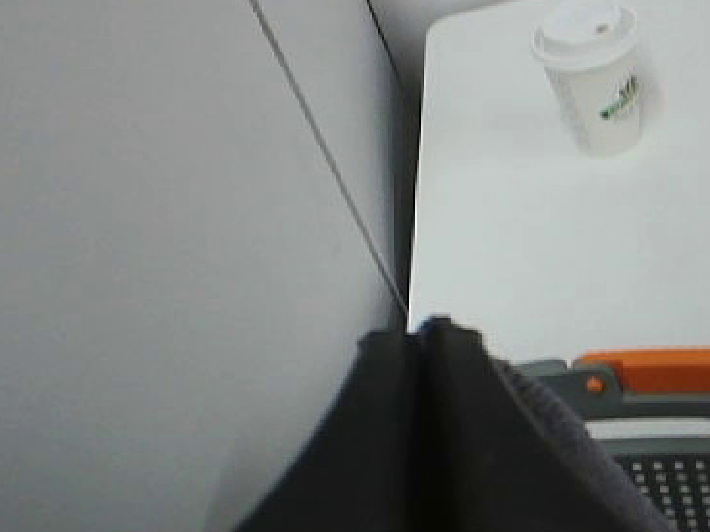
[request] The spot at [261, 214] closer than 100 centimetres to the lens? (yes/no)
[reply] Yes.
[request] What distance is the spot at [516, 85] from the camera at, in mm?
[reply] Roughly 935 millimetres.
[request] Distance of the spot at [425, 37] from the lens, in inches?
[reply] Roughly 44.1 inches.
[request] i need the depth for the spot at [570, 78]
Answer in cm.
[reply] Roughly 75.9 centimetres.
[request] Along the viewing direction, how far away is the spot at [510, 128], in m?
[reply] Roughly 0.896 metres.
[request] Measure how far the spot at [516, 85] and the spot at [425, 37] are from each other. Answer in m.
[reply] Roughly 0.220 metres.
